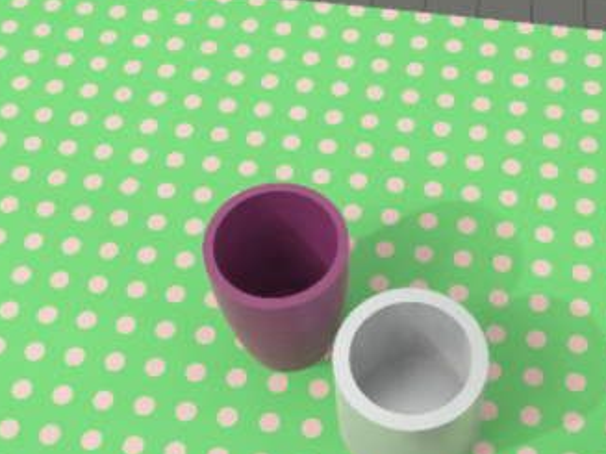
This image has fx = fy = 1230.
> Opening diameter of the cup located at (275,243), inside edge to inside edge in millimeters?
39
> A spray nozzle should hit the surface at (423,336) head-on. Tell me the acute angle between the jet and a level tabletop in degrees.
0
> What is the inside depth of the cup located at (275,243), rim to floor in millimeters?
54
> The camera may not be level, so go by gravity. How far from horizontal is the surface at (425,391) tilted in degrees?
0
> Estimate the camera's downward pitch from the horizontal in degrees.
58
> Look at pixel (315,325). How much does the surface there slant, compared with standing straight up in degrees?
4
